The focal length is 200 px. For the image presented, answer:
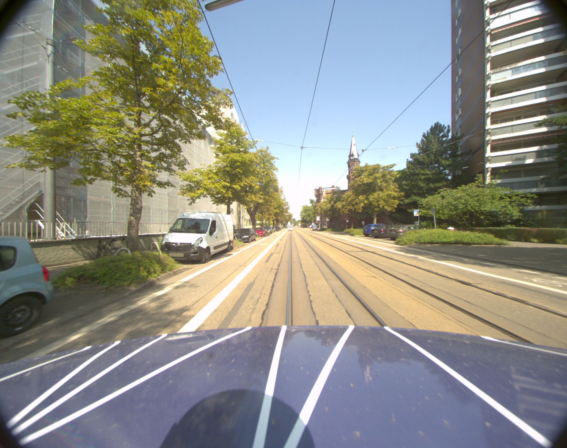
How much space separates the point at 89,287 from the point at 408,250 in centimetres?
1667

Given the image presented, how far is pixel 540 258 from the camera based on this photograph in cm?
950

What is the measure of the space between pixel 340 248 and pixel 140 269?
12.7 meters

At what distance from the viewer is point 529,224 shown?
56.4ft

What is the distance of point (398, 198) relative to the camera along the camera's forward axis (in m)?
29.4

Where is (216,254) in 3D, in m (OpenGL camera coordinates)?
(-3.62, -1.52, -10.65)

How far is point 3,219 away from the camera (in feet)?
41.3

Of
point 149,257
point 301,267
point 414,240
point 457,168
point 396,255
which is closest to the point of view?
point 149,257

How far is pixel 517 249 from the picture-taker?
1235 cm

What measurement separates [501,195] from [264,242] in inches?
835

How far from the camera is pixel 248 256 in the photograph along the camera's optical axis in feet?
36.8

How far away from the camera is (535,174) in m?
19.9

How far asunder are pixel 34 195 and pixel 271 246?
1512cm

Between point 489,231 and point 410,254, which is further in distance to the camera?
point 489,231

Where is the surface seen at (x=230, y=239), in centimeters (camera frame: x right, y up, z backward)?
(-352, -87, -1291)

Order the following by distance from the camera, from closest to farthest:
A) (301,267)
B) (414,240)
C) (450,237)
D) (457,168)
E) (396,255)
(301,267)
(396,255)
(450,237)
(414,240)
(457,168)

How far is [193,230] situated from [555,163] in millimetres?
26895

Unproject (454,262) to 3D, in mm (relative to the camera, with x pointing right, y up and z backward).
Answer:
(8321, -1763, -9725)

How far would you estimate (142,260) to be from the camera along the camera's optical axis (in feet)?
20.7

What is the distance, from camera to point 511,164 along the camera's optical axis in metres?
19.4

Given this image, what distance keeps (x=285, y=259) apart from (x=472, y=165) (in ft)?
89.2

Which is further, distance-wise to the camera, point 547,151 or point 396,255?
point 547,151
